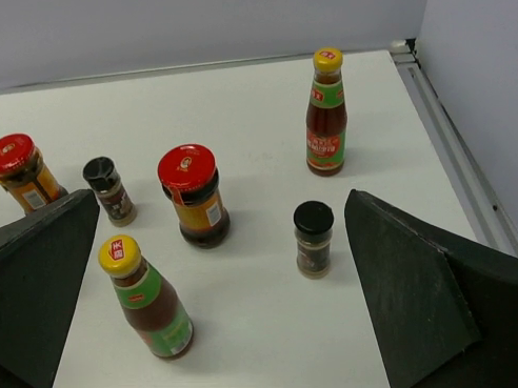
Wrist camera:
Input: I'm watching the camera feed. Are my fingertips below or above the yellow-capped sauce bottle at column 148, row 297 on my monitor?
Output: above
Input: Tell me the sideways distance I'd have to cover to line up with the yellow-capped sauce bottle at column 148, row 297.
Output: left: 6.1 centimeters
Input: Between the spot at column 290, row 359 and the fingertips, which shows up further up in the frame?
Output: the fingertips
